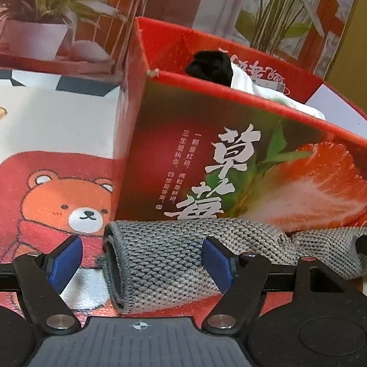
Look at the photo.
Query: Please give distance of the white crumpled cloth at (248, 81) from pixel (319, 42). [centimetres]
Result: They're about 53.1 cm apart.
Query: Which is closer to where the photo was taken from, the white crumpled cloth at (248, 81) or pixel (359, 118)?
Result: It looks like the white crumpled cloth at (248, 81) is nearer.
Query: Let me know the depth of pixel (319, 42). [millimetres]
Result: About 574 mm from the camera.
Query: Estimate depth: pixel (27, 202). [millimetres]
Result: Roughly 195 mm from the viewpoint.
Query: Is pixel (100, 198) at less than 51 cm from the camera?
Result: Yes
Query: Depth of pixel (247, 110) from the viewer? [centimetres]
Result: It's 14.4 cm away.
